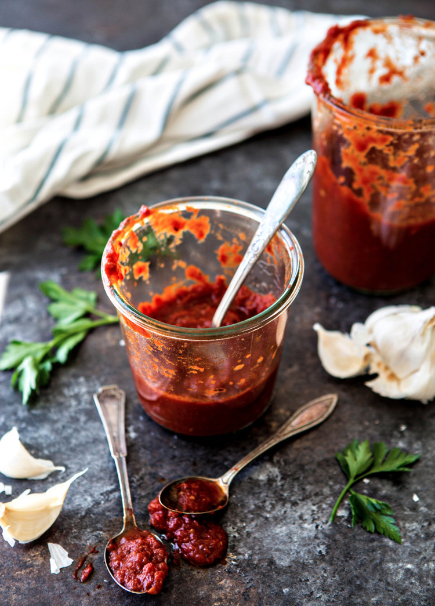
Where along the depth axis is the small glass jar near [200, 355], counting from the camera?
The camera is 15.2in from the small glass jar near [200, 355].
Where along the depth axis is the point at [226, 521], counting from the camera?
The camera is 15.7in from the point at [226, 521].
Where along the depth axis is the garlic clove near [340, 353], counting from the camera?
The camera is 17.8in from the garlic clove near [340, 353].
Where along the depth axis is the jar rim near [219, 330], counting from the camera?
The camera is 14.7in from the jar rim near [219, 330].
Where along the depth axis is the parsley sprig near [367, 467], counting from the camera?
The camera is 16.3in from the parsley sprig near [367, 467].
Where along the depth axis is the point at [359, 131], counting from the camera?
The camera is 17.3in from the point at [359, 131].
